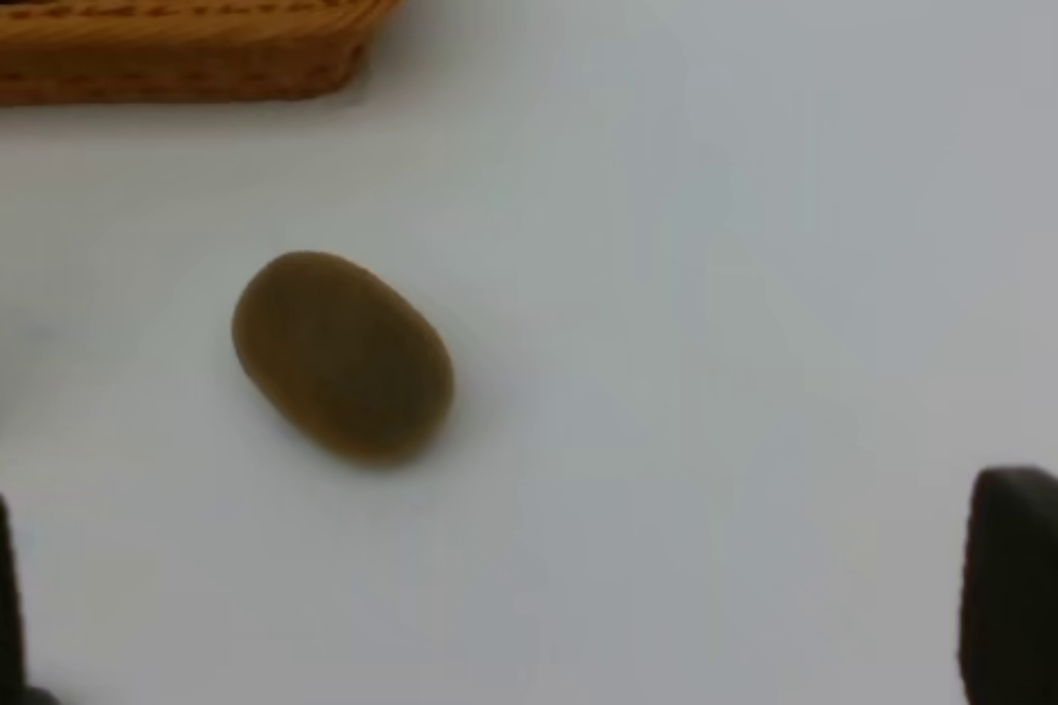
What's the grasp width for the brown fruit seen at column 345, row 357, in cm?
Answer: approx. 5.4 centimeters
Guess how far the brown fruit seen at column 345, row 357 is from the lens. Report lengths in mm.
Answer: approx. 425 millimeters
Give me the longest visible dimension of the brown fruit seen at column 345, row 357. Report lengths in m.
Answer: approx. 0.082 meters
